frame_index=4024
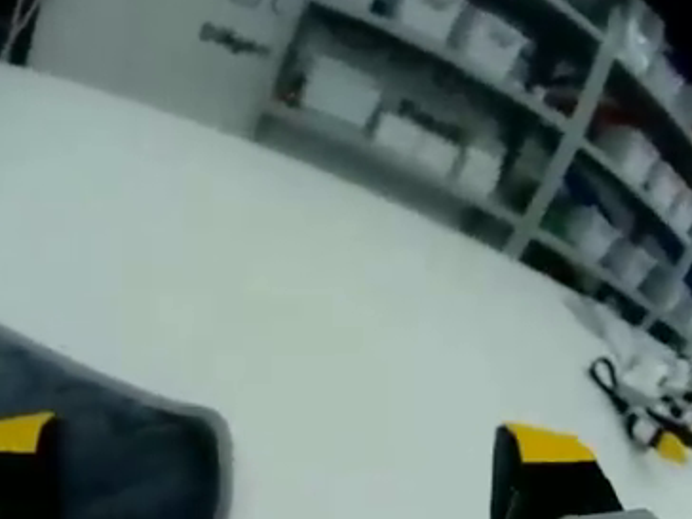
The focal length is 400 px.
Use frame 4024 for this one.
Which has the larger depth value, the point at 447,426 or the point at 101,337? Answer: The point at 447,426.
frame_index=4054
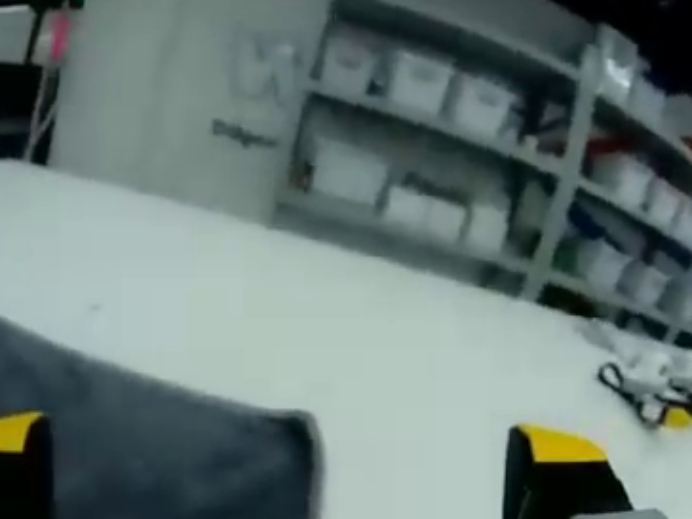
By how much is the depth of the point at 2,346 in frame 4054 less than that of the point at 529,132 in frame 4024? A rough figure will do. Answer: 7 ft.
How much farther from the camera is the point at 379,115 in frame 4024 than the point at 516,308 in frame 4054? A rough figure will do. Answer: 4 ft.
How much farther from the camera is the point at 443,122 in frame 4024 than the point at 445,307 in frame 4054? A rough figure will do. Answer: 5 ft.
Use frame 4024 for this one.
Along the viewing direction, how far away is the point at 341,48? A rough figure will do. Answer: 7 ft.
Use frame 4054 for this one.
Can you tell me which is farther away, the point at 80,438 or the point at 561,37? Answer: The point at 561,37.
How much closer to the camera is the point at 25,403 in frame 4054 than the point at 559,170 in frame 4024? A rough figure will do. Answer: 5 ft.
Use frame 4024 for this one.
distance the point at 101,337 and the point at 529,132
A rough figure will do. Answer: 9 ft.
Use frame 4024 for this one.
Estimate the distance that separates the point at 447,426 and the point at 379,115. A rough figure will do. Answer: 7 ft.
